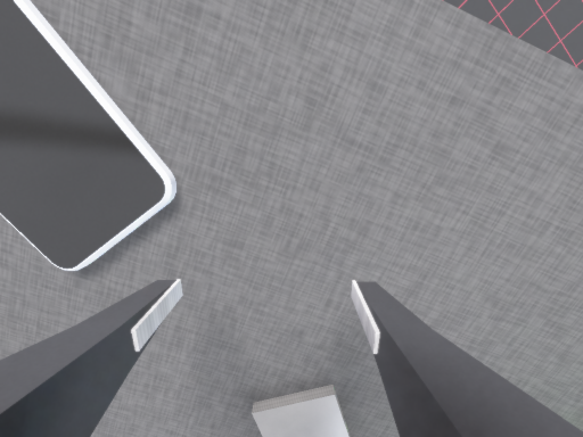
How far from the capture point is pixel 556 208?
0.389ft

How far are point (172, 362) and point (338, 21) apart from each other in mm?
192

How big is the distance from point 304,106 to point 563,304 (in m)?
0.171

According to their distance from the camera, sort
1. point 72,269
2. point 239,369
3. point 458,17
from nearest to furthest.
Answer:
point 458,17, point 72,269, point 239,369

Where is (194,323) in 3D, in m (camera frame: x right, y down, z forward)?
(-0.054, 0.059, 0.138)

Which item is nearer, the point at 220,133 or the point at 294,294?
the point at 220,133

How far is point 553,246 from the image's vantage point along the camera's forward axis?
12.4 centimetres

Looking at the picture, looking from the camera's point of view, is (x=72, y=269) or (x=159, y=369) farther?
(x=159, y=369)

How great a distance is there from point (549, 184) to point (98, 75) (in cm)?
20.8

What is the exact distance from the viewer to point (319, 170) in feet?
0.376

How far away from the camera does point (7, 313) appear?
13.7 centimetres

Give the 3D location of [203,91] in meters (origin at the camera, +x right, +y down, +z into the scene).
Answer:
(-0.038, -0.055, 0.106)

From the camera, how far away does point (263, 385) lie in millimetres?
149

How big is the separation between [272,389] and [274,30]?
18.7 centimetres

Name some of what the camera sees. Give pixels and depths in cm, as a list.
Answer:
- tile [302, 414]: 14.7 cm

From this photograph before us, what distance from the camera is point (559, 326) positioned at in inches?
5.36

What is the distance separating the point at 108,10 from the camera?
0.099 metres

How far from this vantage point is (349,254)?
0.126 meters
